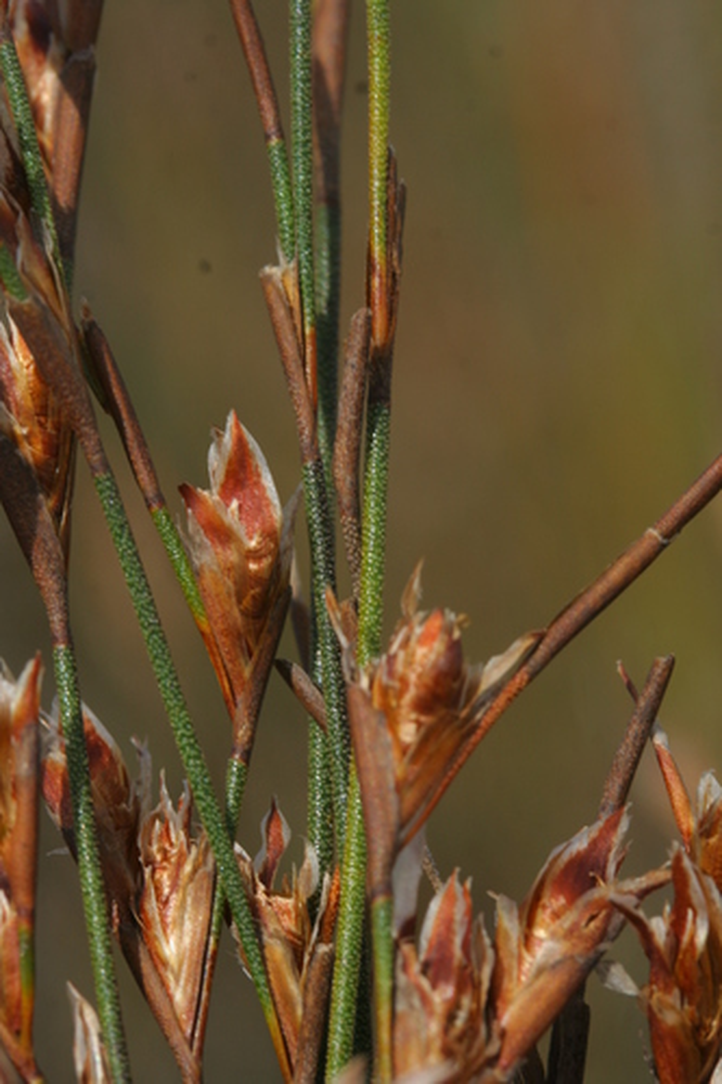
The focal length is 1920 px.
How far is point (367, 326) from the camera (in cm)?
7.4
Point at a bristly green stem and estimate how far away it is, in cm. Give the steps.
Pixel: (330, 644)
Edge pixels: (313, 462), (339, 848)
Size in the image = √((339 − 313)² + (848 − 462)²) = 387 px
Actual size ≈ 1.5 cm
Depth = focal length × actual size / size in the image = 1920 × 1.5 / 387 = 7.4 cm
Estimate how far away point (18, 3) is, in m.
0.08
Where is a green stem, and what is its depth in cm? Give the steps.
Pixel: (354, 798)
Edge pixels: (334, 1072), (387, 402)
Size in the image = √((387 − 334)² + (1072 − 402)²) = 672 px
Actual size ≈ 2.5 cm
Depth = focal length × actual size / size in the image = 1920 × 2.5 / 672 = 7.1 cm
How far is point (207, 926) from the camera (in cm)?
7.4
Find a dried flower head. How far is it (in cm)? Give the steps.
Pixel: (239, 545)
Edge pixels: (233, 413), (239, 694)
Size in the image = √((239 − 233)² + (694 − 413)²) = 281 px
Actual size ≈ 1.1 cm
Depth = focal length × actual size / size in the image = 1920 × 1.1 / 281 = 7.5 cm
